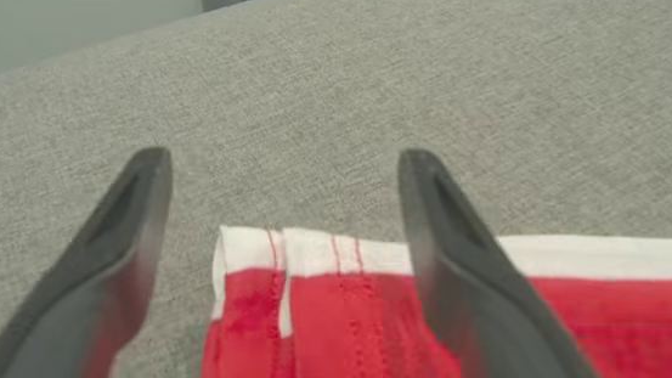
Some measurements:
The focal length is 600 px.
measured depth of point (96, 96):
20.6 centimeters
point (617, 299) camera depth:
13.1 centimeters
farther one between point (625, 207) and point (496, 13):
Point (496, 13)
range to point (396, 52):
22.3 centimeters
